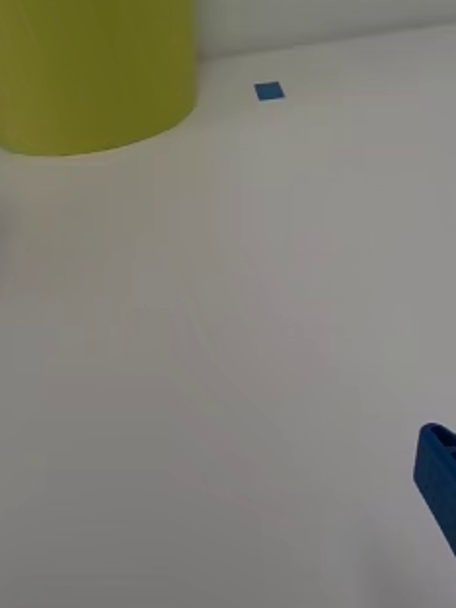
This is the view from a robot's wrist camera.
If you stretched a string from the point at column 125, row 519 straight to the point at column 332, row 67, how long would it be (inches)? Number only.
17.5

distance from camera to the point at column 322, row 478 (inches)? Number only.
10.0

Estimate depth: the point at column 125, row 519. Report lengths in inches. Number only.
9.6

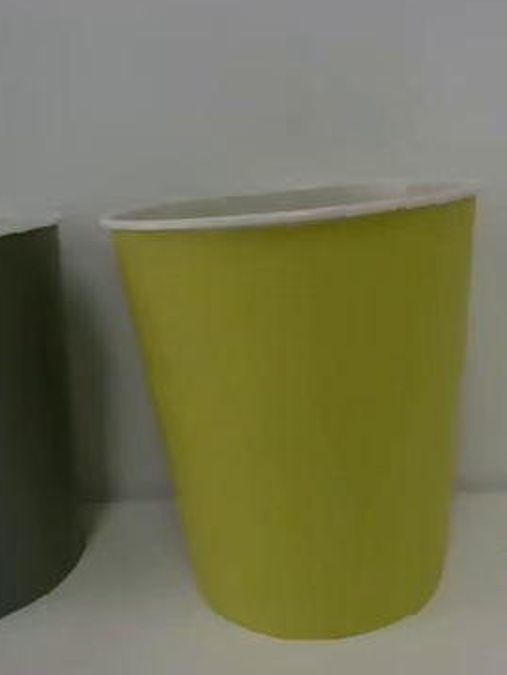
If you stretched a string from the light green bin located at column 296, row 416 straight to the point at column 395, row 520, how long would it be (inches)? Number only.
3.3

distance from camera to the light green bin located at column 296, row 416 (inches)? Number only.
13.7

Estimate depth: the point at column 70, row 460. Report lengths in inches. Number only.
18.9

